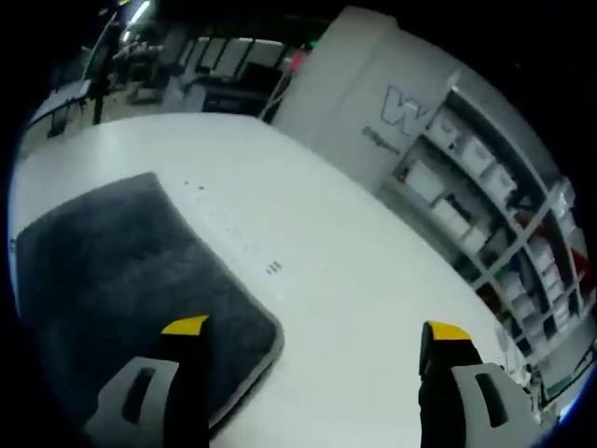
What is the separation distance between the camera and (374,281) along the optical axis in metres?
0.359

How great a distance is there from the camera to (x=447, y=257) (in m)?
2.101

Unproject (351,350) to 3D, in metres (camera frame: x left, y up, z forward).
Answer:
(-0.054, -0.156, 0.228)

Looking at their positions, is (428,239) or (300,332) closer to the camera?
(300,332)

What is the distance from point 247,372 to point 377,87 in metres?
2.624

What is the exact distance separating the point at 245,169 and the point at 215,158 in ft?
0.271

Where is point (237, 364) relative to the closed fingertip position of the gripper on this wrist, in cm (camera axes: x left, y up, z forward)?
(8.0, -6.8, 2.0)

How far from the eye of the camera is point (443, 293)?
1.542 ft

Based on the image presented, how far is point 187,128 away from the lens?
459 millimetres

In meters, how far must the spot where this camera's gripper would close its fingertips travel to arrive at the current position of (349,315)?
0.164

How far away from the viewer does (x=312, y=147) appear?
237.4 centimetres

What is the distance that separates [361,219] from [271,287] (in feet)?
1.152

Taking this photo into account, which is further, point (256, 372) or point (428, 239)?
point (428, 239)

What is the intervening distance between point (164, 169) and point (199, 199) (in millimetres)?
120

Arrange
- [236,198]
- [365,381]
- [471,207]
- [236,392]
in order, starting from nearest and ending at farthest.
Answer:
1. [236,392]
2. [365,381]
3. [236,198]
4. [471,207]

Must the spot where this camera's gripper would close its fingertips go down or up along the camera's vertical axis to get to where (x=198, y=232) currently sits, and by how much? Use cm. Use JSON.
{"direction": "up", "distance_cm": 5.7}

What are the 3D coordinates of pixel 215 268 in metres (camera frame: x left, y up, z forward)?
(0.114, -0.041, 0.214)

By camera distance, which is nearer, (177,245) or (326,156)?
(177,245)

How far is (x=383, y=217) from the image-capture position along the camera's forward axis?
62.6 centimetres

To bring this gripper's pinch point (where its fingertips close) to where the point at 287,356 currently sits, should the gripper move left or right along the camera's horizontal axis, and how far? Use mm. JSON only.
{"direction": "left", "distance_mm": 37}

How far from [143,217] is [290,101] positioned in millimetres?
2538

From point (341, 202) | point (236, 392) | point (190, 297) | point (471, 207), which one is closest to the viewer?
point (236, 392)

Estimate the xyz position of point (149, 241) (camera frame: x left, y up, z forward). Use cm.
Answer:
(19.8, -0.9, 18.4)

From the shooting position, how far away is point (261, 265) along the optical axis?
0.870 feet

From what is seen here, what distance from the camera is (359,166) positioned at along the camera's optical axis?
90.10 inches

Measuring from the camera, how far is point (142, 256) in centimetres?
16.6

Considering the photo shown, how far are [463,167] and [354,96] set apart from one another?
1514mm
